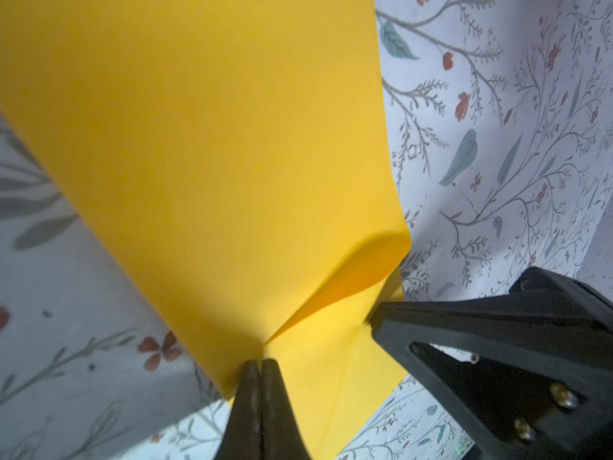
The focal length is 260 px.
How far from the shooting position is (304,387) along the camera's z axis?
118mm

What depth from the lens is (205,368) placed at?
0.08 meters

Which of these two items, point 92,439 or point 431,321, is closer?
point 92,439

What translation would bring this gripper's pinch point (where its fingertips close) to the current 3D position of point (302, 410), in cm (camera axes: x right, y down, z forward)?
(1.5, 2.9, 3.0)

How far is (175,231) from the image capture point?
2.45 inches

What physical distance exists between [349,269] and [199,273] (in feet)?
0.21

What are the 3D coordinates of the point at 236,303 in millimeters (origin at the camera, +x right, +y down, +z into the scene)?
(-23, 22, 80)

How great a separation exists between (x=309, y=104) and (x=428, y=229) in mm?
99

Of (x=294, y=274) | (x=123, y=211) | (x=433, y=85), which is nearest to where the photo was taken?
(x=123, y=211)

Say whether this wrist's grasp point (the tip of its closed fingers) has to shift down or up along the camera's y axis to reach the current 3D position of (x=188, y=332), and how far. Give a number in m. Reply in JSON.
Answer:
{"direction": "up", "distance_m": 0.021}

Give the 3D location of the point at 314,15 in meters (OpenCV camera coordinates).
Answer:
(0.002, -0.055, 0.072)

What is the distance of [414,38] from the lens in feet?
0.33

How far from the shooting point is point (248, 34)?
62mm

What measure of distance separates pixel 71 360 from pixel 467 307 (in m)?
0.15

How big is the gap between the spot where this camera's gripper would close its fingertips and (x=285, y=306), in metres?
0.03

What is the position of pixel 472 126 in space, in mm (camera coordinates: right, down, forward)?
(82, -49, 145)

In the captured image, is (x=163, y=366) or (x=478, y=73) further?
(x=478, y=73)

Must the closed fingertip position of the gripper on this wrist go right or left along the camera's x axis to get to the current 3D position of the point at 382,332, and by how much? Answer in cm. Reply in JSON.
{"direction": "right", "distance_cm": 5.1}

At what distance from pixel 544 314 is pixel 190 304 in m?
0.14

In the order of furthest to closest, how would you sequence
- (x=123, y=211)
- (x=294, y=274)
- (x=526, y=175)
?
(x=526, y=175) → (x=294, y=274) → (x=123, y=211)

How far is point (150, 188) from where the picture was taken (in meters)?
0.06

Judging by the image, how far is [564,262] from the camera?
39.0cm

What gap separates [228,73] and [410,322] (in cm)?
11.5

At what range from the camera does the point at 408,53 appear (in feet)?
0.33

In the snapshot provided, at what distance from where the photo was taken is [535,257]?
0.971 feet

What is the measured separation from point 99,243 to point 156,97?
0.112 feet
